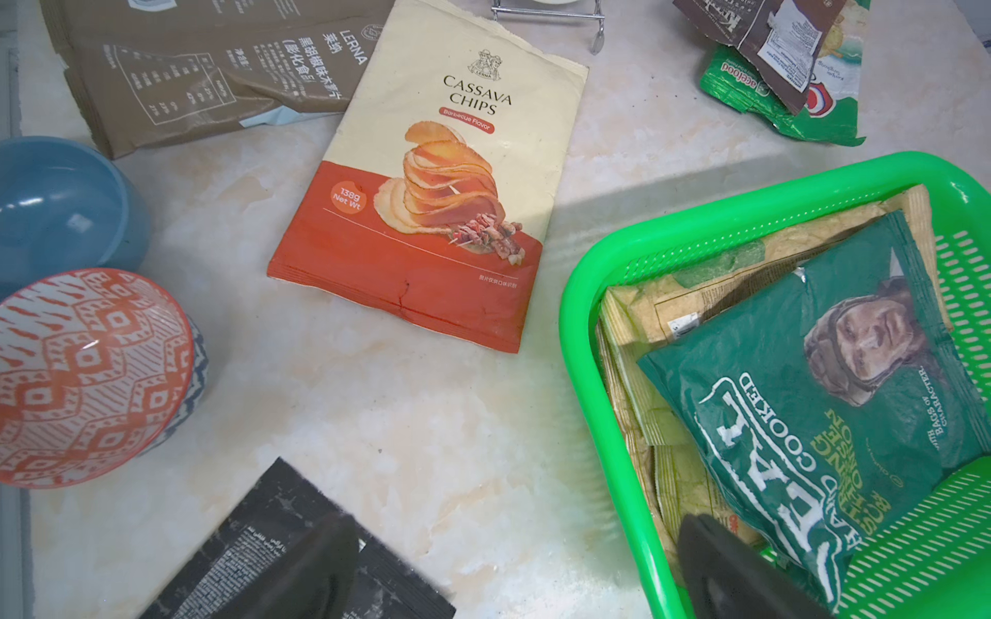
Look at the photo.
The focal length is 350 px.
Input: offset fingertips→the cream-and-orange bag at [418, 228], gripper frame, all three axes
I need it in meters. Answer in a sentence.
Output: The move is 0.070 m to the left, 0.028 m up and 0.218 m forward.
Input: how far is the blue bowl at [98, 233] in front of gripper along the direction its pointing
I need it in meters. Answer in a sentence.
Output: It's 0.193 m.
Input: Please report the left/right offset of the red-patterned bowl at [132, 336] from the gripper. I need it in meters. Tell me briefly.
Output: About 0.215 m to the left, I think.
